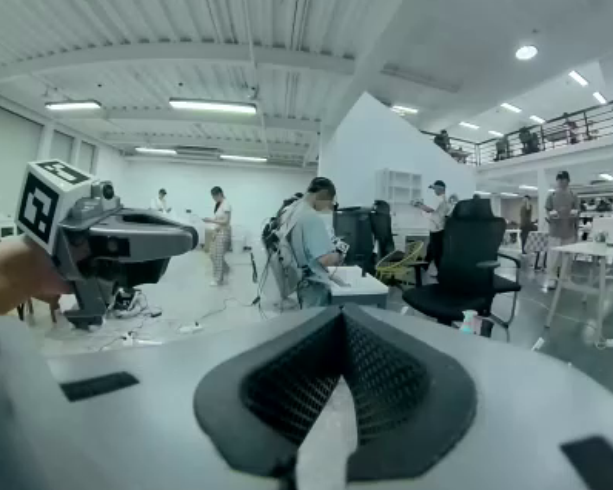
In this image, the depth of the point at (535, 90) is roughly 381 cm.
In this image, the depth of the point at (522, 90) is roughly 401 cm.
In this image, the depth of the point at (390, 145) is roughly 410 cm.
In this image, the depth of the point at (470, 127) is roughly 635 cm.
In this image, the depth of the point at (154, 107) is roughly 316 cm.
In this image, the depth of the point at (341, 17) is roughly 129 cm.
